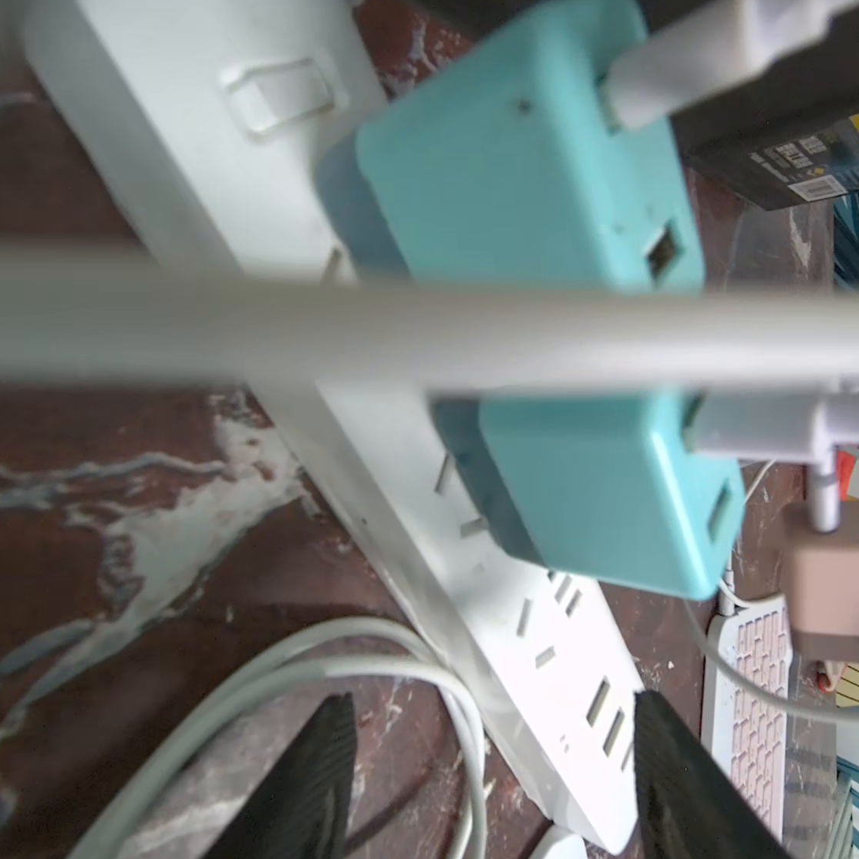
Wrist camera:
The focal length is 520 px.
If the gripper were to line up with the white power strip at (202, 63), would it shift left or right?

I'd say left.

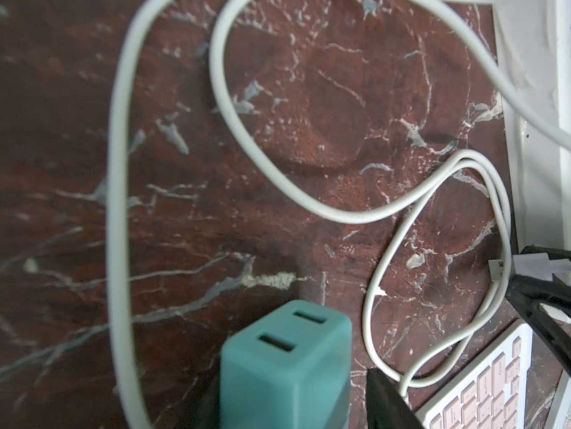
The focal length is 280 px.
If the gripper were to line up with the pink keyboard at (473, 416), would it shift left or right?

I'd say right.

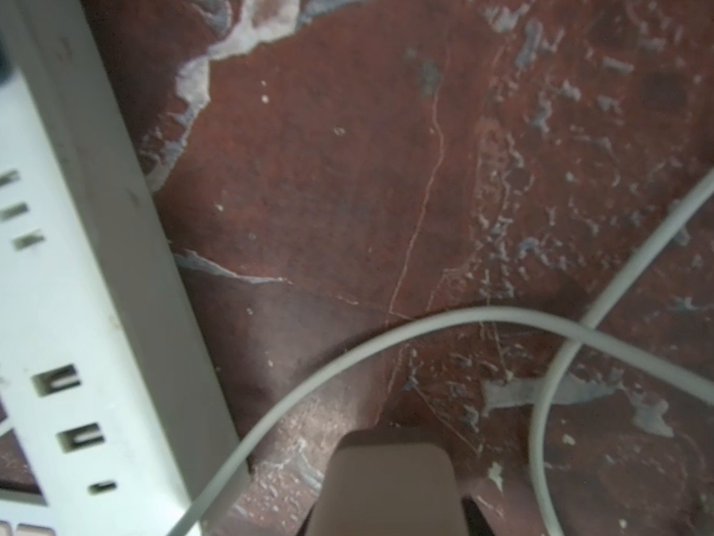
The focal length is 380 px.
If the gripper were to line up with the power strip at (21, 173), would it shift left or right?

I'd say left.

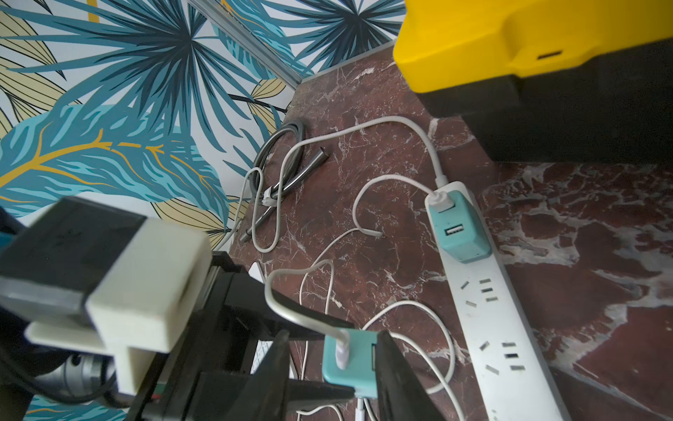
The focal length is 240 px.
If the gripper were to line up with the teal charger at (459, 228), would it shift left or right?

I'd say right.

